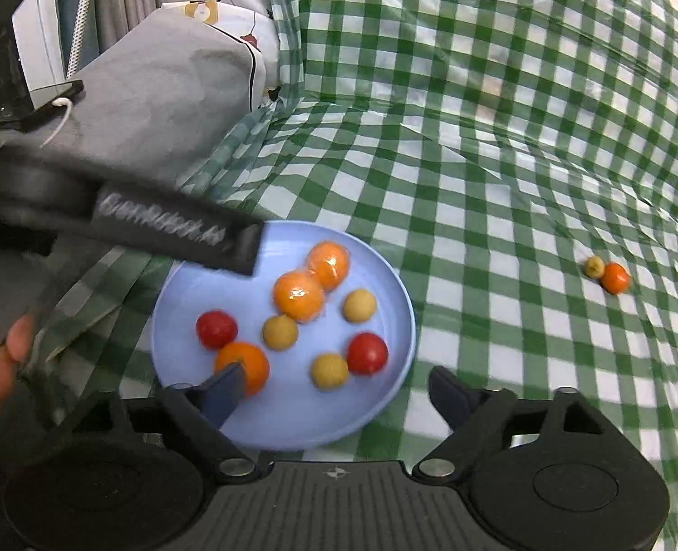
(1) Pixel [493, 24] vs pixel [370, 294]: is the first one farther from the camera? (yes/no)
Solution: Yes
(2) hey which is further back, pixel [339, 28] or pixel [267, 254]
Solution: pixel [339, 28]
(3) How much is the distance from pixel [370, 294] to pixel [267, 254]? Report lengths in meters. No need to be exact. Just the number.
Solution: 0.10
(4) If I'm looking through this camera, how far away is pixel [413, 124]? Report lengths in meters. No need to be exact. Just the number.
Solution: 0.49
